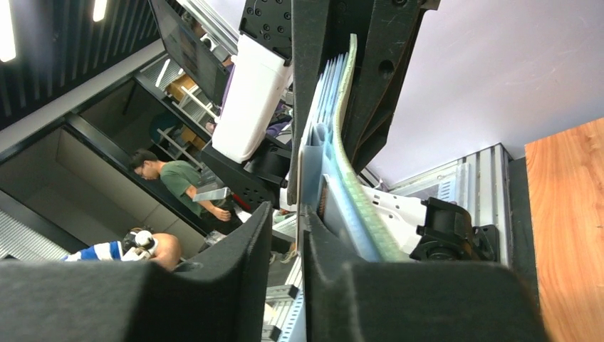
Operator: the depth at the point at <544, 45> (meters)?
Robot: Maybe 0.5 metres.
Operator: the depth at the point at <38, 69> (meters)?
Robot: Maybe 3.0 metres.
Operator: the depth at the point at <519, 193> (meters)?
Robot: Maybe 0.5 metres.
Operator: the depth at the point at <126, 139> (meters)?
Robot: Maybe 4.2 metres.
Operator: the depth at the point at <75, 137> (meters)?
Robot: Maybe 3.7 metres.
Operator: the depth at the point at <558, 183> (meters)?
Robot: Maybe 0.5 metres.
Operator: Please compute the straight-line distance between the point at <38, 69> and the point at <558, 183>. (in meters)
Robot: Just about 4.0 metres.
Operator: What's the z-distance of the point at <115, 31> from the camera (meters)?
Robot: I'd say 3.6 metres.
